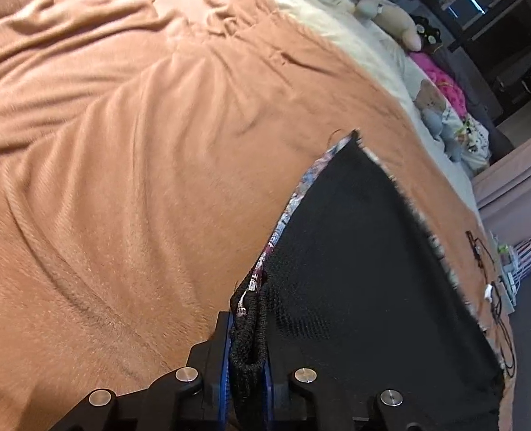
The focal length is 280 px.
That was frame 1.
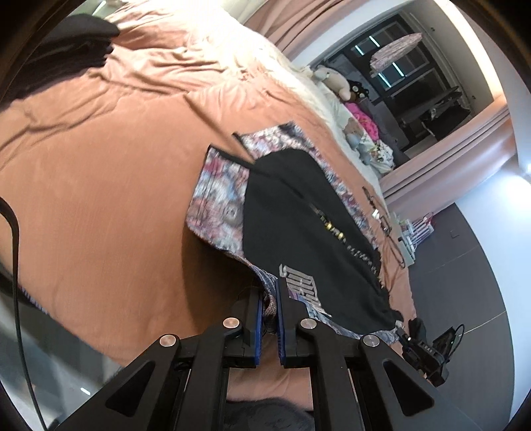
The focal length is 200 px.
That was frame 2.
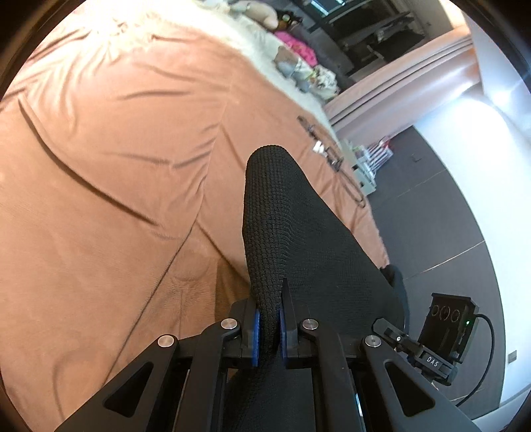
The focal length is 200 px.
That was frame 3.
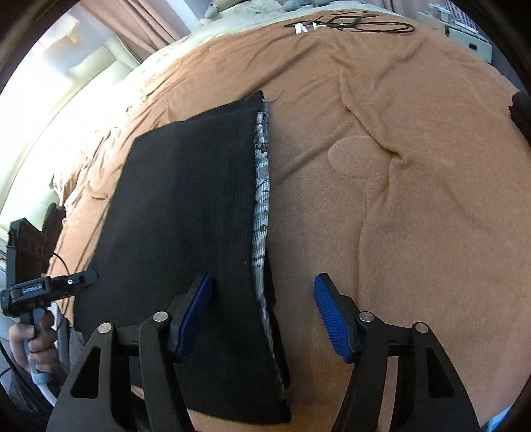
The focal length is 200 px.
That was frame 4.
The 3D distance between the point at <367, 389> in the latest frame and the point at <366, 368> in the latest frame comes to 0.9 cm.
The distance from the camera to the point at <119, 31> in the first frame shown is 22.2 cm.
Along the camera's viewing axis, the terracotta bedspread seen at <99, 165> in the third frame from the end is 15.2 cm out.
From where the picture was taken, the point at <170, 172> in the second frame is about 21.8 cm away.
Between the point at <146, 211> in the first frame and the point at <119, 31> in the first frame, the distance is 22.4 cm.
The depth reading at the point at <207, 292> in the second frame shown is 18.4 cm.
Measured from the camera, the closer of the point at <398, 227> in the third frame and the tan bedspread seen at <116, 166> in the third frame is the tan bedspread seen at <116, 166> in the third frame.
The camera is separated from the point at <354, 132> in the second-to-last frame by 154.4 cm.
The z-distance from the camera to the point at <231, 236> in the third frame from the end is 23.6 cm.
